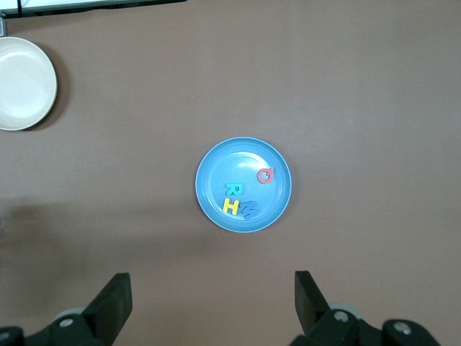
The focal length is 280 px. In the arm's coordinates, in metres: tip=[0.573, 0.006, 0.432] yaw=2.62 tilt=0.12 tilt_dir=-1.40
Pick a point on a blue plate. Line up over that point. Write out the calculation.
Blue plate: at (243, 176)
Spot straight below the gripper: (240, 197)
Error right in the image ≈ 0.006 m
Error up in the image ≈ 0.043 m
Image right, in the arm's axes = (cos(yaw), sin(yaw)) = (cos(2.62), sin(2.62)) = (-0.867, 0.498)
Image up, in the arm's axes = (-sin(yaw), cos(yaw)) = (-0.498, -0.867)
Move = error right * image right + error up * image up = 0.006 * (-0.867, 0.498) + 0.043 * (-0.498, -0.867) = (-0.027, -0.034) m
Target = tip + move = (0.573, 0.006) + (-0.027, -0.034) = (0.546, -0.028) m
Distance to move = sqrt((-0.027)^2 + (-0.034)^2) = 0.043 m
Lined up already (within 0.02 m)? 0.043 >= 0.02, so no
